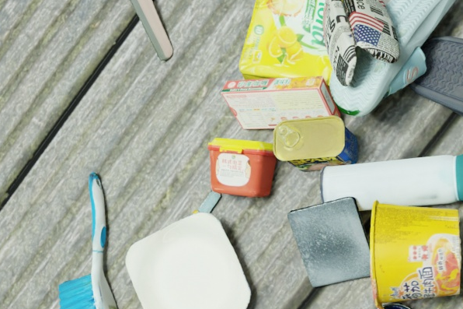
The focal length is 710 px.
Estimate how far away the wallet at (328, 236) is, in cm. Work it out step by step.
Edges: (321, 203), (341, 282)
Physical span: about 11.2 cm
Apparent span = sqrt((341 - 321)^2 + (282 - 203)^2) = 81 px
Depth = focal length * physical span / apparent span = 710 * 11.2 / 81 = 98.2 cm
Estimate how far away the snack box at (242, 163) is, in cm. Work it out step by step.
Edges: (210, 166), (276, 166)
Physical span: about 9.5 cm
Apparent span = 276 - 210 = 66 px
Depth = focal length * physical span / apparent span = 710 * 9.5 / 66 = 102.2 cm
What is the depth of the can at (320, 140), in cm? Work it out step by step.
Edges: (273, 149), (357, 140)
Physical span: about 11.8 cm
Apparent span = sqrt((357 - 273)^2 + (149 - 140)^2) = 84 px
Depth = focal length * physical span / apparent span = 710 * 11.8 / 84 = 99.7 cm
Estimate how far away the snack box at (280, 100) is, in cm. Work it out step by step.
Edges: (227, 105), (334, 101)
Physical span: about 15.1 cm
Apparent span = sqrt((334 - 227)^2 + (105 - 101)^2) = 107 px
Depth = focal length * physical span / apparent span = 710 * 15.1 / 107 = 100.2 cm
